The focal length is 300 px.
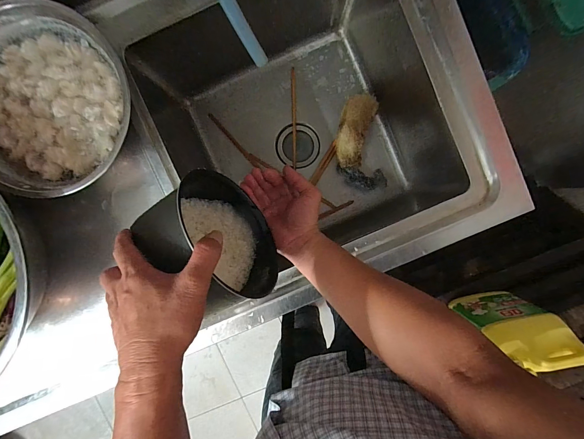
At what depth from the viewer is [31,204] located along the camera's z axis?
1.595 feet

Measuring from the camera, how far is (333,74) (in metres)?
0.79

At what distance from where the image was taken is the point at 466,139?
507 millimetres

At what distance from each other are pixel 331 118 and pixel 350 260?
0.52 metres

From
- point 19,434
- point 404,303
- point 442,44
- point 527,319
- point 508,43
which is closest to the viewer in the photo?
point 404,303

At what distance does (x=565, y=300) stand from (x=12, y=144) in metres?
1.57

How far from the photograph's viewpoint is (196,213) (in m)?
0.42

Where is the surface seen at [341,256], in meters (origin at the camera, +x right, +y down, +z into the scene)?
(0.065, 0.049, 0.392)

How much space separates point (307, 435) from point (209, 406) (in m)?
1.29

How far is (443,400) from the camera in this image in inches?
11.57

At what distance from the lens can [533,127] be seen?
1090 millimetres

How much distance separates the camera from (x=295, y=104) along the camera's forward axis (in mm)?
790

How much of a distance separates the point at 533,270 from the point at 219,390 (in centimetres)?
138.4

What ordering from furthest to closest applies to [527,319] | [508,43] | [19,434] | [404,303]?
[19,434], [508,43], [527,319], [404,303]

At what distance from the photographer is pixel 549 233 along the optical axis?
1091 mm

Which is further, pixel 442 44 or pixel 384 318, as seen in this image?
pixel 442 44

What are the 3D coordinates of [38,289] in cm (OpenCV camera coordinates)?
(-43.6, 12.0, 51.2)

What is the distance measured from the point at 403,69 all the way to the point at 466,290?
0.89 m

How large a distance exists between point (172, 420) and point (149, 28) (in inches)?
22.71

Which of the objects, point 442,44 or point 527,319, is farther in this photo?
point 527,319

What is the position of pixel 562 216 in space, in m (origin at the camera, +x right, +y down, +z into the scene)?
(0.986, -0.011, 1.085)

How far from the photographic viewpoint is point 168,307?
0.811 ft
